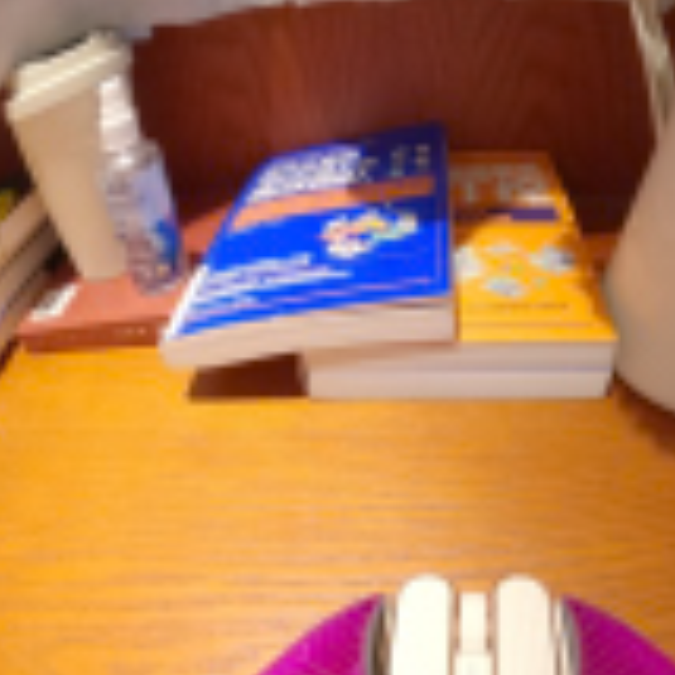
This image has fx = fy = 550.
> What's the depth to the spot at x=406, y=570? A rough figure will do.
Approximately 20 centimetres.
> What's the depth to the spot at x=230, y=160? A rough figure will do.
Approximately 43 centimetres.
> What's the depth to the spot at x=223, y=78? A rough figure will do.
Approximately 38 centimetres.
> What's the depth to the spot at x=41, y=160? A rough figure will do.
Approximately 30 centimetres.
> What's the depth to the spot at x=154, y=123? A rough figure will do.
Approximately 41 centimetres.
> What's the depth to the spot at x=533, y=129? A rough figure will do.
Approximately 38 centimetres.
